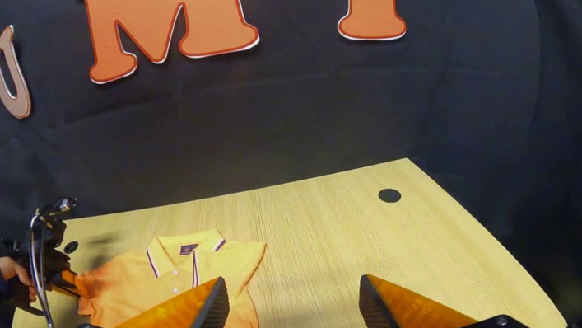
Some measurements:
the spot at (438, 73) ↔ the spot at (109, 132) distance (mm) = 772
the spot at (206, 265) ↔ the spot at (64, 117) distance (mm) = 493
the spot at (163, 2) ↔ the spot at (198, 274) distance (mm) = 551
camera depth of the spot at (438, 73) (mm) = 529
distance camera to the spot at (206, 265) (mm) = 415
